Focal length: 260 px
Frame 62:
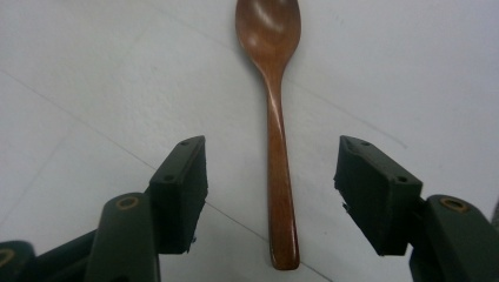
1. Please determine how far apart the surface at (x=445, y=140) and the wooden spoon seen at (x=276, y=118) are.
10.6 centimetres
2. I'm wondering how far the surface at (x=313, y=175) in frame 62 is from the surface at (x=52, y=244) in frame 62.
16.2 centimetres
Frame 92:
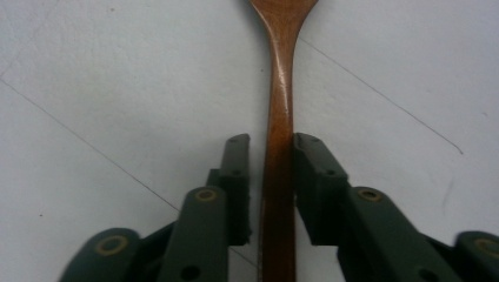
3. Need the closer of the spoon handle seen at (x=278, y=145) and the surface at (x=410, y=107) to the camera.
the spoon handle seen at (x=278, y=145)
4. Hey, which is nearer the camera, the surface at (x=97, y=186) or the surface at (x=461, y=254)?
the surface at (x=461, y=254)
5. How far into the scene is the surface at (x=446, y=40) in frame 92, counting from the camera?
11.5 centimetres
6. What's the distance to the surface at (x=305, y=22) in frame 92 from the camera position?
11.5 centimetres
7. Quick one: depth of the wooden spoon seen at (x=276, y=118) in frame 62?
15.3 centimetres
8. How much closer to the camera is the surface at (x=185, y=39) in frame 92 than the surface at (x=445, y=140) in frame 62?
4.2 centimetres
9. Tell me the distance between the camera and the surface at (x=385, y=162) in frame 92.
11.3 centimetres
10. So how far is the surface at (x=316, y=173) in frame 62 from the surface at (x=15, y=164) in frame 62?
18.7 centimetres
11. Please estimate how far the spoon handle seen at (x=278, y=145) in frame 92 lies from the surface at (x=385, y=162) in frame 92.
5.5 centimetres
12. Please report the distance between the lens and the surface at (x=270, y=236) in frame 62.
14.7 centimetres
